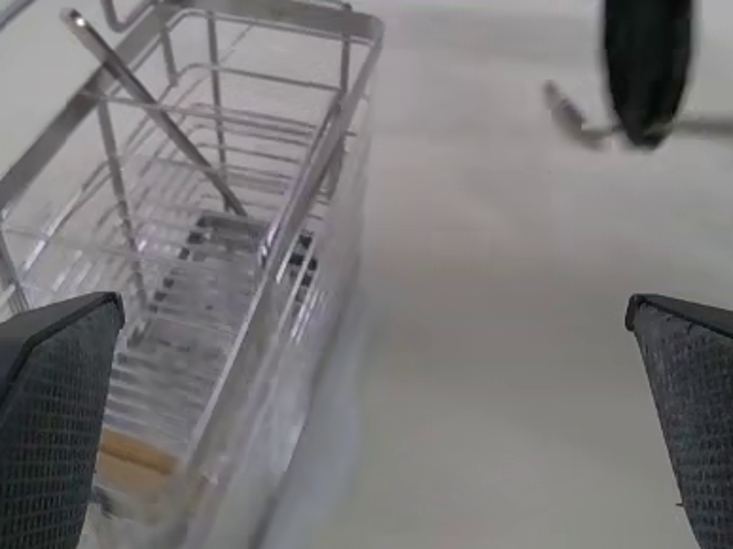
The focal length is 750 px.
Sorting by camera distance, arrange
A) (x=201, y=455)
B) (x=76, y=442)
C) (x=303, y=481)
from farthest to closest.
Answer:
(x=303, y=481)
(x=201, y=455)
(x=76, y=442)

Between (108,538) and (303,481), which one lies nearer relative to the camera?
(108,538)

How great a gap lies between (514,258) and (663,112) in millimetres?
128

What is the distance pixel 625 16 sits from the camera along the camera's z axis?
258 mm

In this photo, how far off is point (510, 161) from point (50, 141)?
283 mm

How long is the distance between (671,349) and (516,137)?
0.37 metres

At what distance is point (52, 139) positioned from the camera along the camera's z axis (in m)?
0.22

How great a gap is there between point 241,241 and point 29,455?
0.28m

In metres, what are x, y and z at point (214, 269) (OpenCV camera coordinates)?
(-0.071, -0.002, 0.346)

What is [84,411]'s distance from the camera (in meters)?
0.09

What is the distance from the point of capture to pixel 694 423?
0.09m

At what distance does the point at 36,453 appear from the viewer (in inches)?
2.80

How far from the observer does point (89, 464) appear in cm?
8.7

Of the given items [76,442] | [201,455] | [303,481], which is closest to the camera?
[76,442]

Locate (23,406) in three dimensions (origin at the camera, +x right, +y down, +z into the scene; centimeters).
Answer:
(-3.2, 1.2, 6.8)

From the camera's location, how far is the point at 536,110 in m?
0.47

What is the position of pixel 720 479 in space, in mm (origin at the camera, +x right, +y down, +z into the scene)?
(38, 22, 85)

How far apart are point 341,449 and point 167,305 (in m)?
0.10

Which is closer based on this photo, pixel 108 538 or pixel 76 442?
pixel 76 442

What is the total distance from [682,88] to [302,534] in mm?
208

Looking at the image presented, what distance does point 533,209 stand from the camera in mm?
410

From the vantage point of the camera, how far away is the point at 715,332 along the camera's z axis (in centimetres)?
8.5

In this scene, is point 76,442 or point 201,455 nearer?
point 76,442
